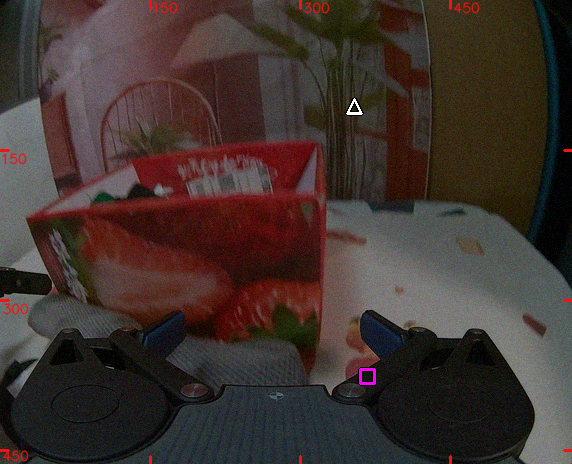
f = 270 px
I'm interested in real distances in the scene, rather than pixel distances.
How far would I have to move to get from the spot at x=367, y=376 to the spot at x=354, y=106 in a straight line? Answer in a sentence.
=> The 3D distance between the spot at x=367, y=376 and the spot at x=354, y=106 comes to 60.3 cm.
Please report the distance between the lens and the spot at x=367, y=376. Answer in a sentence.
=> In this image, the depth of the spot at x=367, y=376 is roughly 6.2 cm.
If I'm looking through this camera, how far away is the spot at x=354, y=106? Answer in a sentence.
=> The distance between the camera and the spot at x=354, y=106 comes out to 52.4 cm.
